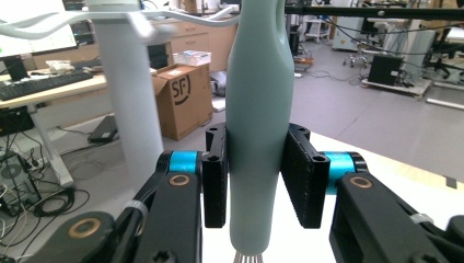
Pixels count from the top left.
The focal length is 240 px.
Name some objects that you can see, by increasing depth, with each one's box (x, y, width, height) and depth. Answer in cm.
black keyboard: [0, 71, 93, 30], 117.5 cm
black computer tower: [0, 149, 42, 67], 130.8 cm
black keyboard: [71, 59, 31, 11], 156.4 cm
brown cardboard box: [152, 65, 60, 75], 188.0 cm
white plastic container: [173, 50, 38, 16], 199.9 cm
black computer tower: [368, 55, 35, 32], 280.7 cm
black office chair: [425, 28, 39, 51], 322.3 cm
computer monitor: [361, 18, 18, 17], 461.0 cm

